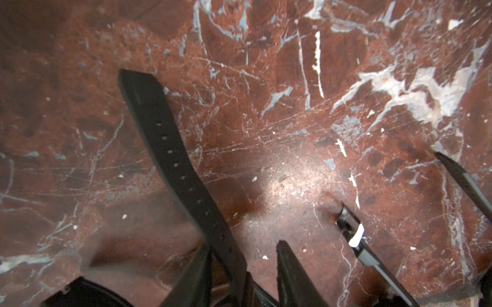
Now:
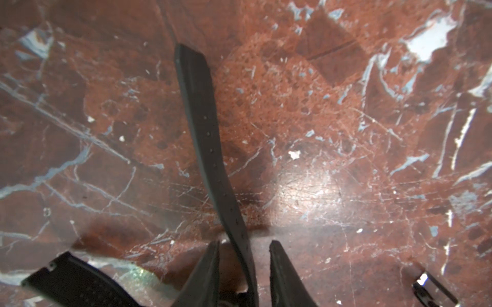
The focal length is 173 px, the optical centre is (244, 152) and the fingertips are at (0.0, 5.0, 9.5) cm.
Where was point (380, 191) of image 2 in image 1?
[258, 134]
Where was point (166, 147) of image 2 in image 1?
[34, 134]
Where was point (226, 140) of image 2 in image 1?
[87, 115]
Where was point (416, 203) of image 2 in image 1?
[300, 139]
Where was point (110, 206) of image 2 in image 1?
[3, 203]
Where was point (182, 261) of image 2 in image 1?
[91, 244]
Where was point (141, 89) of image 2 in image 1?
out of view
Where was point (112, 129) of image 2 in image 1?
out of view
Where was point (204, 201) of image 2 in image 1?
[90, 180]
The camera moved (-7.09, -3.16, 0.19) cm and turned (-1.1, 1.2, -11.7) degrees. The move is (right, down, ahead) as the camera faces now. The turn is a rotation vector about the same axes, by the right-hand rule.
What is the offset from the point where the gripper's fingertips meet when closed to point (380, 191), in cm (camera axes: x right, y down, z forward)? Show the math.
Same point in image 1: (258, 134)
Lens distortion: small
Corrected for the turn = (258, 134) rotated by (1.1, -1.2, 11.7) degrees = (258, 134)
Parallax in x = 258 - 380 = -122 px
Pixels from centre = 258 - 244 = 14 px
Depth = (focal length * move right - pixels from centre * move ahead) / parallax = (173 * (-7.09) - 14 * 0.19) / (-122) = (-1226.57 - 2.66) / (-122) = -1229.23 / (-122) = 10.1 cm
Right of the camera ≈ 7.9 cm
Down from the camera ≈ 2.1 cm
Offset = (right, down, depth) - fingertips = (7.9, 2.1, 10.1) - (0.0, 5.0, 9.5) = (7.9, -2.9, 0.6) cm
Between the fingers? no
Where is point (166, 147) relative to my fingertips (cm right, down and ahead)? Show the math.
Same point in image 1: (34, 134)
Lens distortion: small
Corrected for the turn = (34, 134) rotated by (1.1, -1.2, 11.7) degrees = (33, 86)
Parallax in x = 33 - 166 = -133 px
Pixels from centre = 33 - 244 = -211 px
Depth = (focal length * move right - pixels from centre * move ahead) / parallax = (173 * (-7.09) - (-211) * 0.19) / (-133) = (-1226.57 - (-40.09)) / (-133) = -1186.48 / (-133) = 8.9 cm
Right of the camera = (x - centre x) * depth / focal length = (166 - 244) * 8.9 / 173 = -4.0 cm
Down from the camera = (y - centre y) * depth / focal length = (147 - 152) * 8.9 / 173 = -0.3 cm
Offset = (right, down, depth) - fingertips = (-4.0, -0.3, 8.9) - (0.0, 5.0, 9.5) = (-4.0, -5.3, -0.6) cm
Between the fingers? no
